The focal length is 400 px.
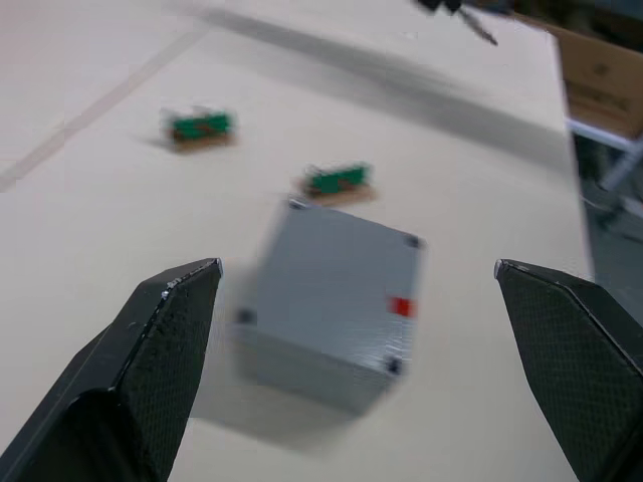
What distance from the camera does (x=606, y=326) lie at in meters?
0.065

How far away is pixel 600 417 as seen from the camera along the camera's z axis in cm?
6.3

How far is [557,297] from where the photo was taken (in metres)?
0.076

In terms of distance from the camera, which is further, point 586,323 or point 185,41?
point 185,41

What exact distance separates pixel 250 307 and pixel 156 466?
9.5 centimetres

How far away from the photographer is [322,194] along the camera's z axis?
0.931 feet

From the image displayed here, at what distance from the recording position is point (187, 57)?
387 mm

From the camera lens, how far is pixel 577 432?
6.9 cm

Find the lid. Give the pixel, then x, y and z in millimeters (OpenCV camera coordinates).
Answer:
[328,276], at (2, 16, 176)

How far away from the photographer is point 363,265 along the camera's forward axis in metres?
0.183

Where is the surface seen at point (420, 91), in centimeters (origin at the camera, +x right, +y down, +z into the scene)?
(10.4, -15.7, 42.0)

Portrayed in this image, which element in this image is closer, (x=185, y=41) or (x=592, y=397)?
(x=592, y=397)

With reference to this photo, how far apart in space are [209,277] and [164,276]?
0.013 metres

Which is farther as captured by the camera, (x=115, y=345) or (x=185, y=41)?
(x=185, y=41)

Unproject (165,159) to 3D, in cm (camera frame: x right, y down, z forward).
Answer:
(-11.4, -5.9, 28.7)

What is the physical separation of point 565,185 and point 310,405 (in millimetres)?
312

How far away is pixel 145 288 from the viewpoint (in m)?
0.074
